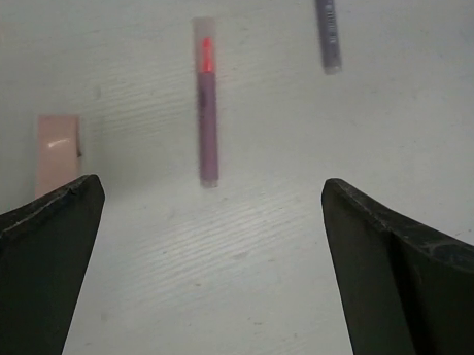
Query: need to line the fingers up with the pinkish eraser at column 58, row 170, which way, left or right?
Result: left
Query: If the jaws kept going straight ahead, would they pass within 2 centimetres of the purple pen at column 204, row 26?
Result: no
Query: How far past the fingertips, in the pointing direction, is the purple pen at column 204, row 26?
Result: 167 millimetres
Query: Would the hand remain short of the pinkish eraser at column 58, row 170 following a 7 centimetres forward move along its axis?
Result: no
